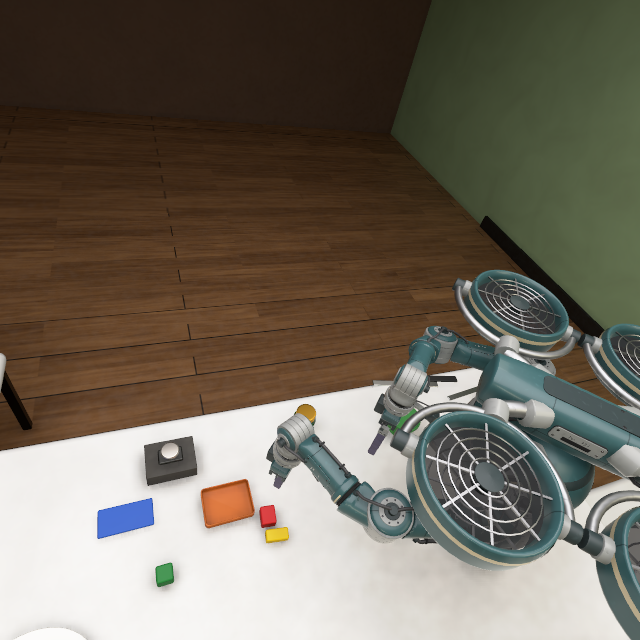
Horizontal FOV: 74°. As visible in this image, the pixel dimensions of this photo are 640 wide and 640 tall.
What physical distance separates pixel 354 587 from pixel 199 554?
0.398 metres

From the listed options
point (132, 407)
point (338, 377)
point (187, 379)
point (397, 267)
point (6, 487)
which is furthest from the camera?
point (397, 267)

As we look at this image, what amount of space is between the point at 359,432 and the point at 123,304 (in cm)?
183.4

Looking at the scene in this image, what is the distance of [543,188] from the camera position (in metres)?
3.531

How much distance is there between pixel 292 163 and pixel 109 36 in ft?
6.569

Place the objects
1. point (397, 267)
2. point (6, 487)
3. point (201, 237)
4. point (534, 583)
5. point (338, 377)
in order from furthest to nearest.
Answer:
point (397, 267) > point (201, 237) > point (338, 377) > point (534, 583) > point (6, 487)

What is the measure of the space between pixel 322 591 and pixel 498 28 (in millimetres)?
4591

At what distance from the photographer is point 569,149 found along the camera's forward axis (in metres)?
3.285

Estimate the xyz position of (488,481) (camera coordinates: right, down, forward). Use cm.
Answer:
(26.1, 25.0, 65.1)

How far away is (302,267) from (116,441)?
214.9cm

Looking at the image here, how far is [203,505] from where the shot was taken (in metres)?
1.107

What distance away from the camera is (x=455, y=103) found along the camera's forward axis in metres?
4.393

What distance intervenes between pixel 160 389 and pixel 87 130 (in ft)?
10.267

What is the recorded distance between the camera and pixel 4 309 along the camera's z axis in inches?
92.91

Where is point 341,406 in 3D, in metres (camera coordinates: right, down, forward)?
(0.074, 0.296, 1.440)

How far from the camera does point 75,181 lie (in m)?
3.368

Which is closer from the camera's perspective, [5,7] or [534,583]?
[534,583]

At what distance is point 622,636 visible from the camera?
1.105 meters

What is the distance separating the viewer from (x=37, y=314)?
7.811ft

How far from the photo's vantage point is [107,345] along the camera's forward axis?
232.7 centimetres

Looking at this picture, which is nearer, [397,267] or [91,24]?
[397,267]

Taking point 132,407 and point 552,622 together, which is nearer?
point 552,622

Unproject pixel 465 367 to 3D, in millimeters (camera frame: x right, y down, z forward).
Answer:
(956, 312, 2763)
